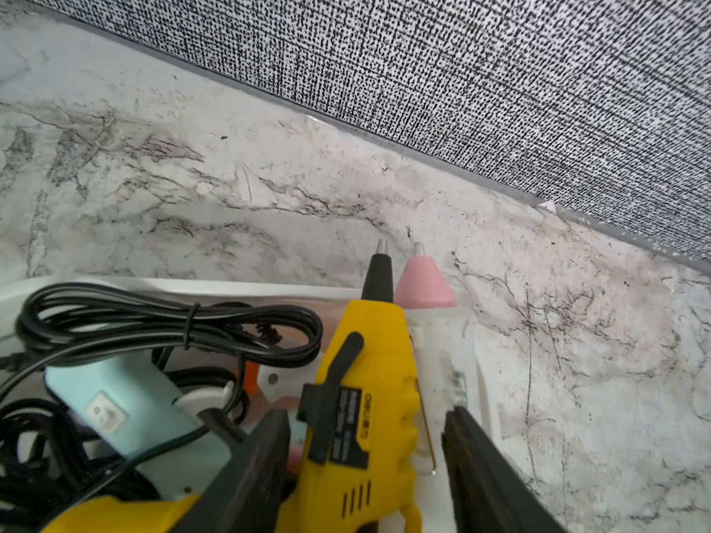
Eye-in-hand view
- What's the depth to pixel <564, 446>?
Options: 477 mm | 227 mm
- 227 mm
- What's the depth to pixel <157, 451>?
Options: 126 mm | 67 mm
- 126 mm
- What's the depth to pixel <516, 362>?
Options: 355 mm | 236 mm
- 236 mm
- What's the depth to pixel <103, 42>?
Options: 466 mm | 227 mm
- 227 mm
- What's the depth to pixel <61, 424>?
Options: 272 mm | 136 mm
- 136 mm
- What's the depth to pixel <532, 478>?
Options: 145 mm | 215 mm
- 215 mm
